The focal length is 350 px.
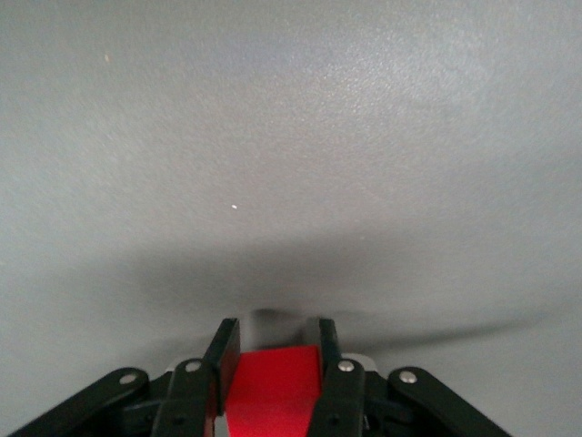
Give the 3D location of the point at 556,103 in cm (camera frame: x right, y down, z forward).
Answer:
(11.2, -5.0, 14.8)

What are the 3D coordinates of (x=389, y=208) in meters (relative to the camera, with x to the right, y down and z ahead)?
(0.043, -0.005, 0.158)

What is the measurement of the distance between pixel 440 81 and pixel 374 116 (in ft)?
0.104

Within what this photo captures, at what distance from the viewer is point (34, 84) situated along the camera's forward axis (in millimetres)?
163

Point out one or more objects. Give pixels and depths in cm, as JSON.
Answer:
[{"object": "red cube", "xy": [273, 390], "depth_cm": 12.4}]

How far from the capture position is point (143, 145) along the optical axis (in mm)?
162

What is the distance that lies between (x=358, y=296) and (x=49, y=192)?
0.156m

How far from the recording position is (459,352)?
16.4 centimetres

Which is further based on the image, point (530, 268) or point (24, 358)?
point (24, 358)

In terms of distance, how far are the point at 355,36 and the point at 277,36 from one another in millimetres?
33

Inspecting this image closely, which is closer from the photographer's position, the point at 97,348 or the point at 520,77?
the point at 520,77

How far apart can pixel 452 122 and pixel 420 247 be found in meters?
0.056

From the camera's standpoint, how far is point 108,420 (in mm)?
98

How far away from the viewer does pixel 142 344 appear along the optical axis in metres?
0.174

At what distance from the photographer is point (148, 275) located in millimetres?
170

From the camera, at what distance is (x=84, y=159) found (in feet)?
0.542

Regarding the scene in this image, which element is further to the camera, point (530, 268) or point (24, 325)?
point (24, 325)

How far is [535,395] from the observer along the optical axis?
164 mm
